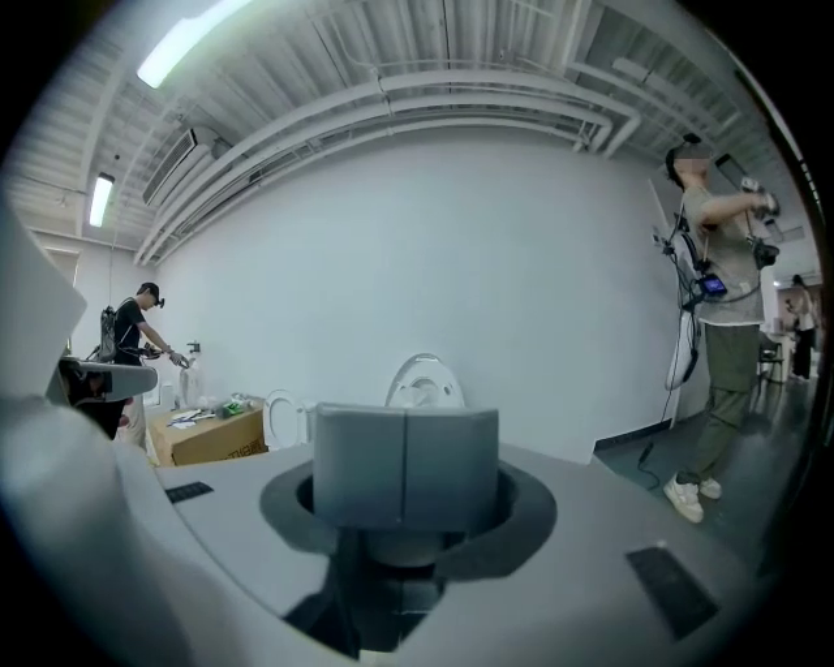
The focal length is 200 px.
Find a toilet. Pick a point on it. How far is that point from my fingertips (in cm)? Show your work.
Where the fingertips would meet: at (400, 429), depth ≈ 10.7 cm
Toilet: at (424, 381), depth ≈ 102.0 cm
Ahead = object depth - fingertip depth = 102.0 - 10.7 = 91.3 cm
Right of the fingertips ≈ 6.9 cm
Down from the fingertips ≈ 17.9 cm
Straight-line distance = sqrt(ahead^2 + right^2 + down^2) = sqrt(91.3^2 + 6.9^2 + 17.9^2) = 93.3 cm
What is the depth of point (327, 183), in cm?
121.5
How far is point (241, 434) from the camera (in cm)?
92.2
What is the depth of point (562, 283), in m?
0.977
